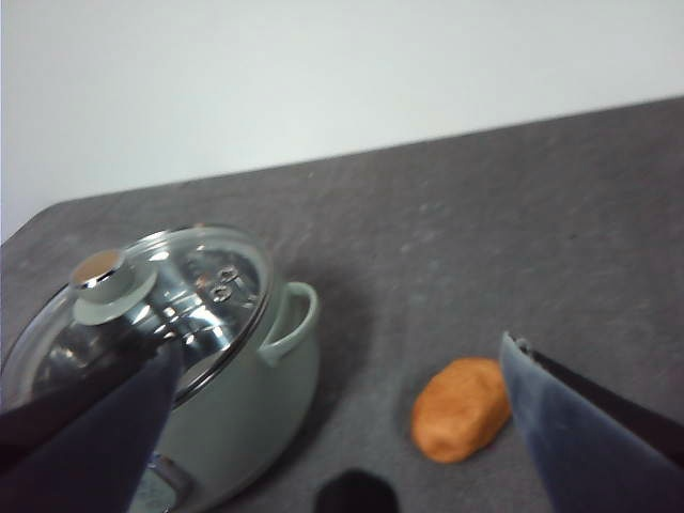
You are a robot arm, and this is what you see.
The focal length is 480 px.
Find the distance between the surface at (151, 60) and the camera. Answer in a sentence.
Measured from the camera, the surface at (151, 60) is 0.772 m away.
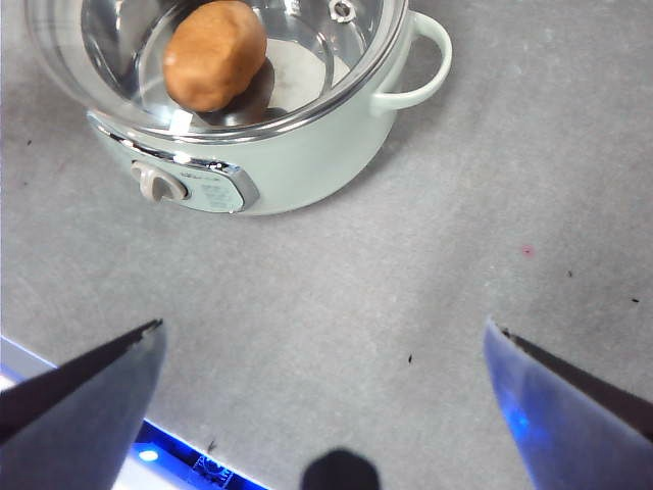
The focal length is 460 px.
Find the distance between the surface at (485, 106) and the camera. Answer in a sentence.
Measured from the camera, the surface at (485, 106) is 0.424 m away.
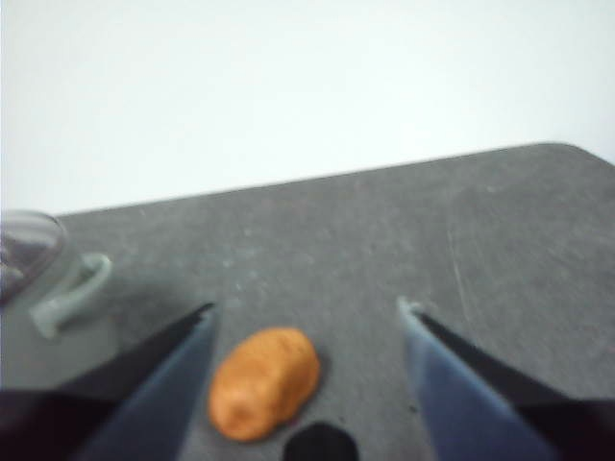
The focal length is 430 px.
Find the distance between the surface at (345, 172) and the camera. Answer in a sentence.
Measured from the camera, the surface at (345, 172) is 0.770 m away.
